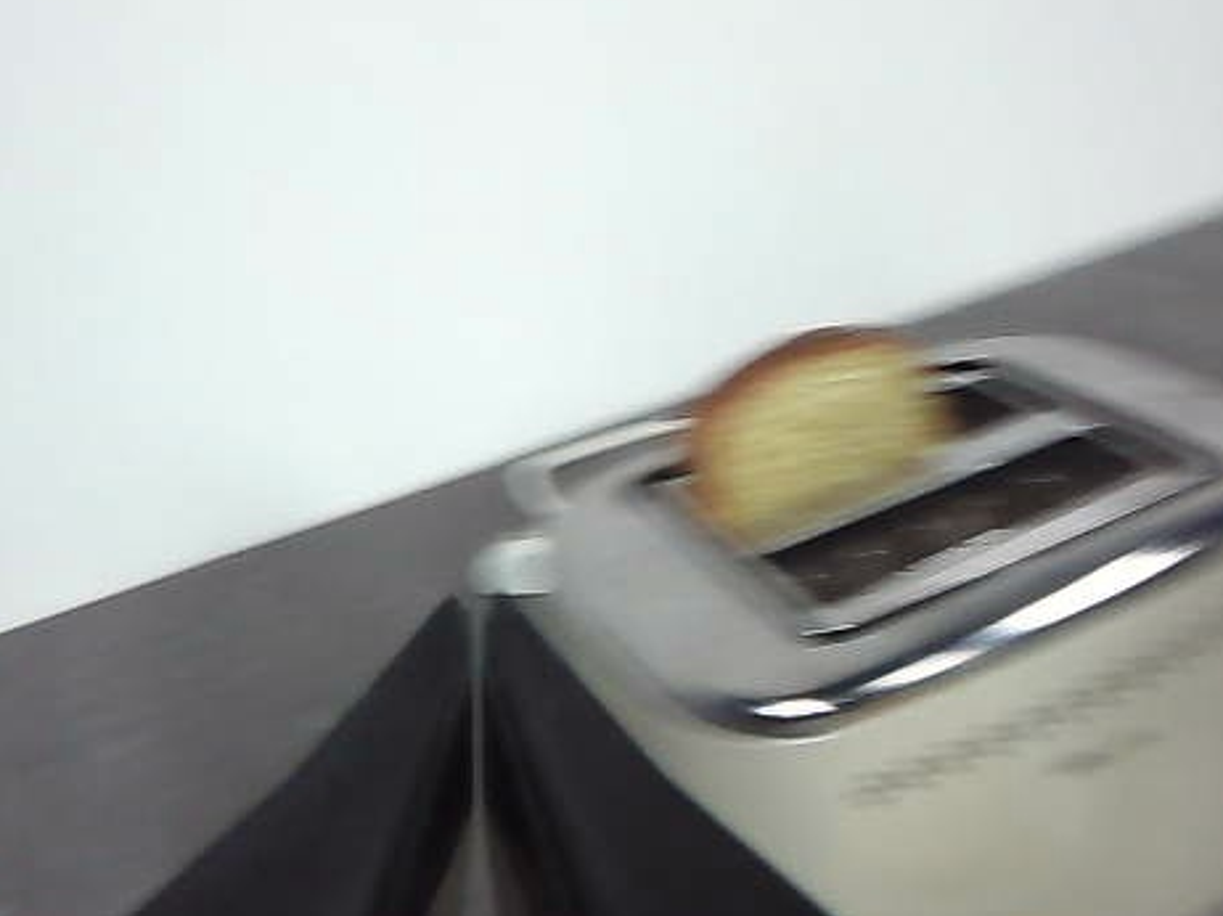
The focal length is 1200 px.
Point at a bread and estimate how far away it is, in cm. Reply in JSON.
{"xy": [814, 430], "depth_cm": 43.0}
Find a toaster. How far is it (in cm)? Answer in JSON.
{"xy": [991, 708], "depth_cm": 34.6}
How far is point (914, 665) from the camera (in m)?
0.339
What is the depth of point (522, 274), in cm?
83.8
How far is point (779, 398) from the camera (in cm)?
42.1
